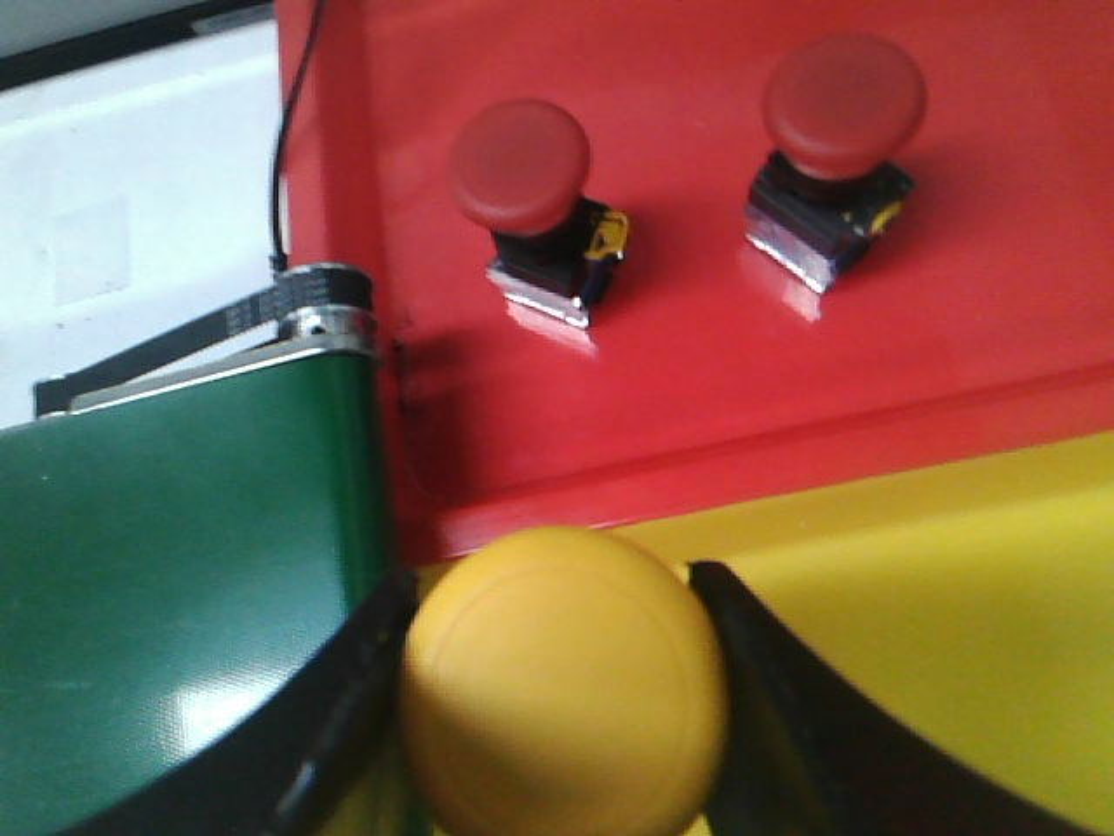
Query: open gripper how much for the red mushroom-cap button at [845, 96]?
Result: 3.7 cm
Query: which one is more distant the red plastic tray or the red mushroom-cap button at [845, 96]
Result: the red plastic tray
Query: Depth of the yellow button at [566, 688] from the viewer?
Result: 8.6 cm
